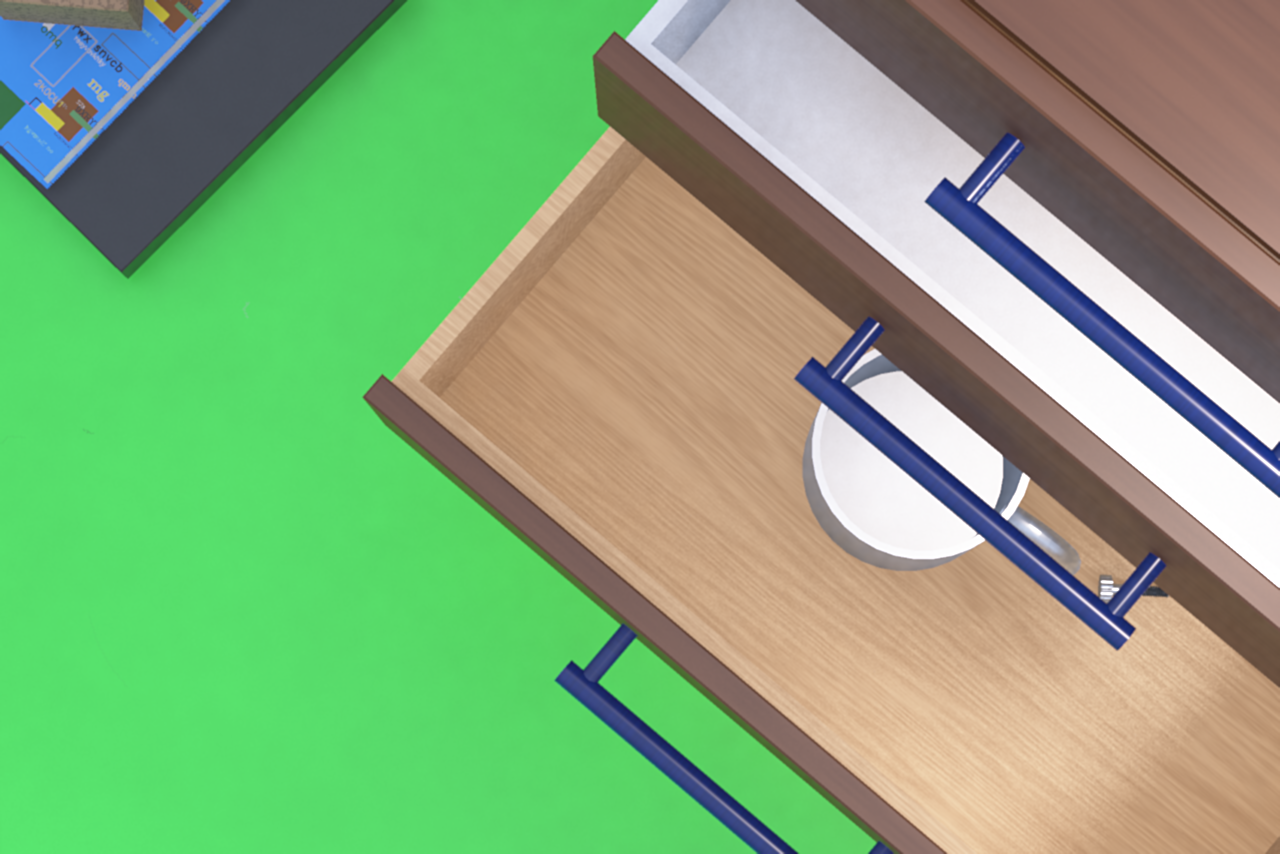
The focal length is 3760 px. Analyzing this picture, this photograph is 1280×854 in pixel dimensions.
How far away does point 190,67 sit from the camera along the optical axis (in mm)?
1721

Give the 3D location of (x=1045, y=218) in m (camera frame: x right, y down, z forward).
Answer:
(0.156, -0.080, 1.448)

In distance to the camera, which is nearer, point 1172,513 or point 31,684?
point 1172,513

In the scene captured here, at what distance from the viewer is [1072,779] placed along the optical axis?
1.57 metres

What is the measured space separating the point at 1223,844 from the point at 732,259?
1.046 ft

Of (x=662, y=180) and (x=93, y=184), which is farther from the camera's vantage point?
(x=93, y=184)

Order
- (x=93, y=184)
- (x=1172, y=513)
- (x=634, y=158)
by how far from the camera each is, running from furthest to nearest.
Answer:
(x=93, y=184)
(x=634, y=158)
(x=1172, y=513)

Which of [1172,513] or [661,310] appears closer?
[1172,513]

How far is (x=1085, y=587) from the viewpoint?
1.37 m

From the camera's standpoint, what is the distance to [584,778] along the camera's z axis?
1.72 metres

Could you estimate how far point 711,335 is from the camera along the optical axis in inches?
62.34

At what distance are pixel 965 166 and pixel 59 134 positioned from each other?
0.46 meters

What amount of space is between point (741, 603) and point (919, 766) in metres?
0.10

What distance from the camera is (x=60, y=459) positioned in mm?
1729

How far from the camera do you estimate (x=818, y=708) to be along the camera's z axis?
1.57m

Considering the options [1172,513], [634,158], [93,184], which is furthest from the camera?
[93,184]

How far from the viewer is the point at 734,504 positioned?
1.58 metres

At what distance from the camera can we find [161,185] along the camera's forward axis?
171.6 cm

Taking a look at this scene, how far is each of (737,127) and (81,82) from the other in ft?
1.49

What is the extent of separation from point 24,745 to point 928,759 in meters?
0.43

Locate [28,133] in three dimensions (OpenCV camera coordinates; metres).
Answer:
(-0.276, -0.132, 1.697)

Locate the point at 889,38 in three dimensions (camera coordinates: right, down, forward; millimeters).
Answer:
(83, -130, 1256)

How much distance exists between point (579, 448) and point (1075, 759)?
0.24m
